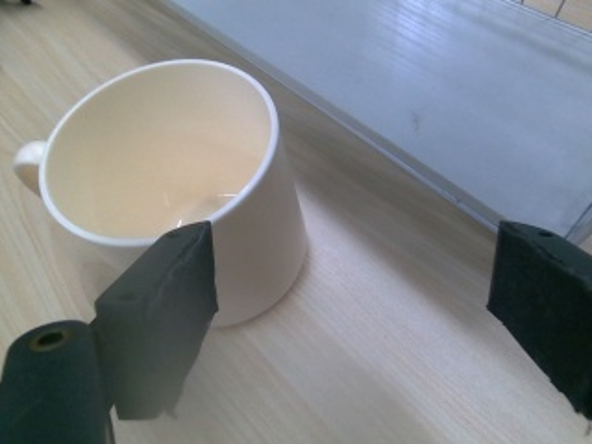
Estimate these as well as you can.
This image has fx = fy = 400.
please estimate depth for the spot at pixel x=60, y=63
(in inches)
12.6

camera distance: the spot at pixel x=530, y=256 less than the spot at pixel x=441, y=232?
yes

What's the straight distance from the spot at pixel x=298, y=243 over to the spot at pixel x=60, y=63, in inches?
10.4

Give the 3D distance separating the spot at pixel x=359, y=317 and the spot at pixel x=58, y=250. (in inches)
6.7

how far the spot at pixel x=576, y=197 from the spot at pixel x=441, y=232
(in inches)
2.6

